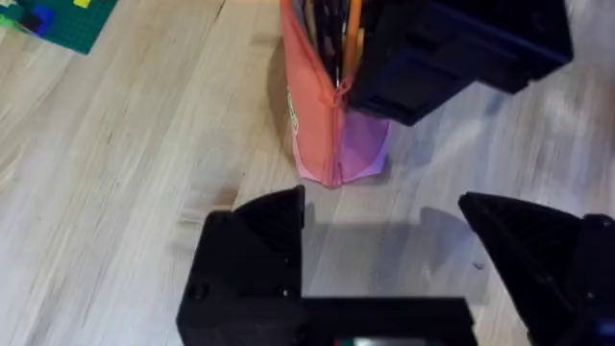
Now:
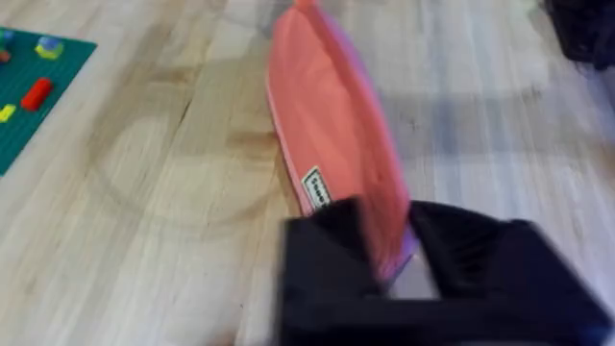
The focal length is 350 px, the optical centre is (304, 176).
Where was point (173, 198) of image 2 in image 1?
[204, 87]
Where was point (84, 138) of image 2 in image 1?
[141, 29]
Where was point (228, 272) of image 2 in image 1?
[237, 149]
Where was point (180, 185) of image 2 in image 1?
[210, 77]
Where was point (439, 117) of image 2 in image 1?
hidden
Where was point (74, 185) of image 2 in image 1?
[135, 67]
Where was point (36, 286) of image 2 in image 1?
[112, 139]
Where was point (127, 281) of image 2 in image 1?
[168, 144]
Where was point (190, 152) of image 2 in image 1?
[221, 49]
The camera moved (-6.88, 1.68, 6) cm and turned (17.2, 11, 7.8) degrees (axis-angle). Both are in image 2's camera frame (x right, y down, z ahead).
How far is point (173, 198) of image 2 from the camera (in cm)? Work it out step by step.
Match in image 1: (204, 87)
Lens distortion: small
Corrected for the turn = (204, 87) rotated by (-17.2, -11, -7.8) degrees = (125, 211)
Disparity in x = 125 − 173 = -48 px
Pixels from centre = 125 − 304 = -179 px
Depth = (focal length × move right − pixels from centre × move ahead) ÷ disparity = (350 × (-6.88) − (-179) × 6) ÷ (-48) = (-2408 − (-1074)) ÷ (-48) = -1334 ÷ (-48) = 27.8 cm
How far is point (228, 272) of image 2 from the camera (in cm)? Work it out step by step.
Match in image 1: (237, 149)
Lens distortion: small
Corrected for the turn = (237, 149) rotated by (-17.2, -11, -7.8) degrees = (165, 272)
Disparity in x = 165 − 228 = -63 px
Pixels from centre = 165 − 304 = -139 px
Depth = (focal length × move right − pixels from centre × move ahead) ÷ disparity = (350 × (-6.88) − (-139) × 6) ÷ (-63) = (-2408 − (-834)) ÷ (-63) = -1574 ÷ (-63) = 25.0 cm
